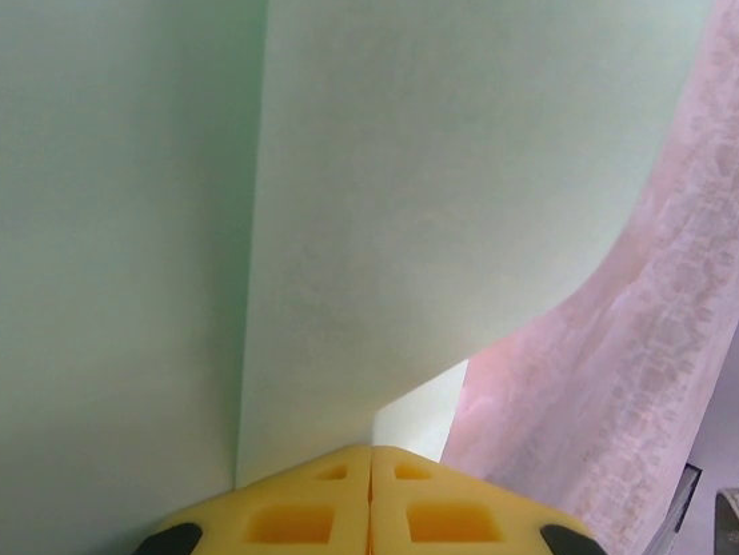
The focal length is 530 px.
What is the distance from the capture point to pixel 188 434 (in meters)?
0.065

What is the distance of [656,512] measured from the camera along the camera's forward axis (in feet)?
1.344

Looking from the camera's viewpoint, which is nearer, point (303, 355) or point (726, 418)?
point (303, 355)

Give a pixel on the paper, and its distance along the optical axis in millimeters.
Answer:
(454,154), 86 millimeters

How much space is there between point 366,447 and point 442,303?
29mm

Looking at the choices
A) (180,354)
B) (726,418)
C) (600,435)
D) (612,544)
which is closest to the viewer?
(180,354)

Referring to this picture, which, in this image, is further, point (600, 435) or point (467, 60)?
point (600, 435)

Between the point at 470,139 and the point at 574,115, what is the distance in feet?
0.120

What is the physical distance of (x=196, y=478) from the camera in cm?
6.8

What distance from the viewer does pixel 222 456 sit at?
0.070m

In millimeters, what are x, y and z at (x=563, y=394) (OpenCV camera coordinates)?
(59, 36, 160)

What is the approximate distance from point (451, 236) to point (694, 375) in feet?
1.014

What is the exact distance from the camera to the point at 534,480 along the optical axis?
16.7 centimetres

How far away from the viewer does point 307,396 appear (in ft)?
0.259

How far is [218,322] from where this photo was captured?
63 millimetres

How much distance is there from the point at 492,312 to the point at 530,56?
0.165ft

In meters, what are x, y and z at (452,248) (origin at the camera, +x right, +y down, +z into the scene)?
(0.015, -0.005, 0.094)

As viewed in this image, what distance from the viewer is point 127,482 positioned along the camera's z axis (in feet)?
0.199
